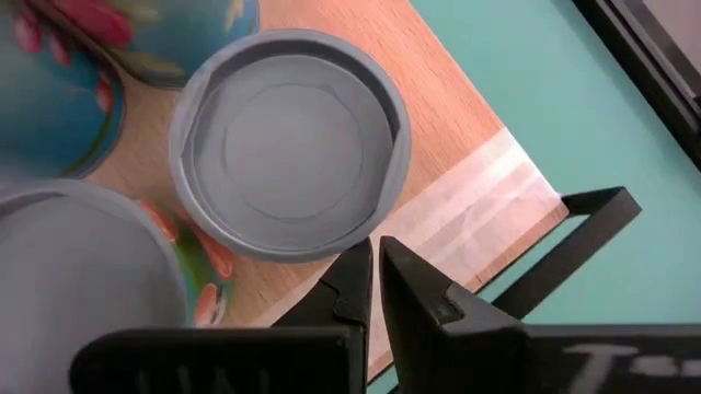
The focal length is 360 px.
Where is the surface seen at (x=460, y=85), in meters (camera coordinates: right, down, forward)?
(0.052, -0.051, 0.165)

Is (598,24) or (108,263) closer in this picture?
(108,263)

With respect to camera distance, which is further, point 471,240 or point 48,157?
point 471,240

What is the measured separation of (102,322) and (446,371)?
3.43 inches

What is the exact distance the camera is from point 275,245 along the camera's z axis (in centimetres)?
10.1

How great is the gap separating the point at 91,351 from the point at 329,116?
84mm

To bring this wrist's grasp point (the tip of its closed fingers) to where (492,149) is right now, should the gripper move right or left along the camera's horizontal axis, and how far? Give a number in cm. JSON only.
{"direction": "right", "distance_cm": 5.6}

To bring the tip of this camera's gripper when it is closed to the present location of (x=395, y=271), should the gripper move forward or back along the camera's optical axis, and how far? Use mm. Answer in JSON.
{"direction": "back", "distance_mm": 27}

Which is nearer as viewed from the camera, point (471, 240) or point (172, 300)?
point (172, 300)

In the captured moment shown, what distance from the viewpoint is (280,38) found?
0.10 m

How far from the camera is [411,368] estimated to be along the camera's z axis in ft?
0.24

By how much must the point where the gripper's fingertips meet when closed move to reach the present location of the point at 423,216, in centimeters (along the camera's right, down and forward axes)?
(2.3, -0.9, 4.8)

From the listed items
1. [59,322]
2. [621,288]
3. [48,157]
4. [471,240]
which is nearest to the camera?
[59,322]

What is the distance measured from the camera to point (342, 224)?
0.338 feet

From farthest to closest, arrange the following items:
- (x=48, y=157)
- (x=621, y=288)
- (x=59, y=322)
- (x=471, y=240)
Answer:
(x=621, y=288) > (x=471, y=240) > (x=48, y=157) > (x=59, y=322)

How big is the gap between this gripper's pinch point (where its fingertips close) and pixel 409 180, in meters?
0.06

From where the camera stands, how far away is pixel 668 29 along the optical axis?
335mm

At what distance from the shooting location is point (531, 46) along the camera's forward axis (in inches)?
13.02

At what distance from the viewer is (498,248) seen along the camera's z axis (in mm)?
159

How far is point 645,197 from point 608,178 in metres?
0.04

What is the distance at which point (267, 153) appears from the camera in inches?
4.15

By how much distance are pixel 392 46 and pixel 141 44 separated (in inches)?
4.04

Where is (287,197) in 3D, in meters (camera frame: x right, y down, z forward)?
(-0.018, 0.001, 0.104)

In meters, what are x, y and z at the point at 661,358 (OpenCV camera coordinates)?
(0.031, 0.016, 0.034)

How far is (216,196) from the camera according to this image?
10.4cm

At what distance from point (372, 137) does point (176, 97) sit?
0.317 ft

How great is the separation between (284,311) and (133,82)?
11.6 cm
